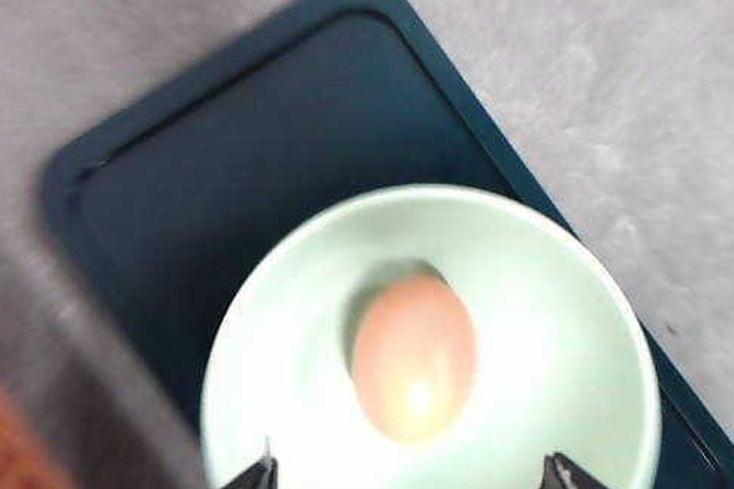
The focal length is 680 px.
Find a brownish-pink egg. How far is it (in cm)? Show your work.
Position in the image: (416, 347)
Opposite edges: (414, 275), (414, 440)
Size in pixels = 440 - 275 = 165 px
True size ≈ 6.0 cm
Depth = focal length × true size / size in pixels = 680 × 6.0 / 165 = 24.7 cm
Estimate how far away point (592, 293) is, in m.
0.222
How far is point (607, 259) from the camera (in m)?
0.278
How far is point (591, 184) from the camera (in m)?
0.280
